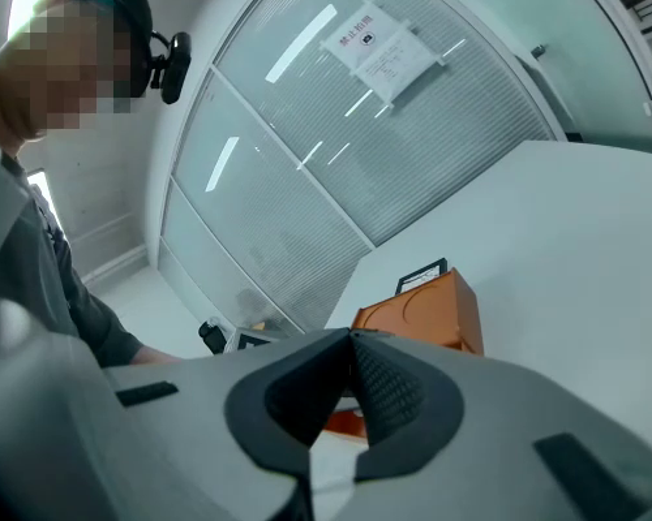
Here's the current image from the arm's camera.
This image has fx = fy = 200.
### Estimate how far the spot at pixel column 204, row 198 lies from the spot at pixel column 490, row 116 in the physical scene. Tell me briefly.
Roughly 77.4 inches in a straight line.

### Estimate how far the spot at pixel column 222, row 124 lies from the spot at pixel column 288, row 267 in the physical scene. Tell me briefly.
Roughly 43.2 inches in a straight line.

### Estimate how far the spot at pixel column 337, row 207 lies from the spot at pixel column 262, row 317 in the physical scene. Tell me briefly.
Roughly 56.6 inches in a straight line.

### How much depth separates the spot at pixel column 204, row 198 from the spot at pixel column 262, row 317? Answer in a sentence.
The spot at pixel column 262, row 317 is 18.9 inches farther back.

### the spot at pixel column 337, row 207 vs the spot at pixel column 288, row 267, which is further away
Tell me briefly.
The spot at pixel column 288, row 267, by depth.

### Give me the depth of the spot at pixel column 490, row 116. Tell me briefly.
Maybe 20.4 inches.

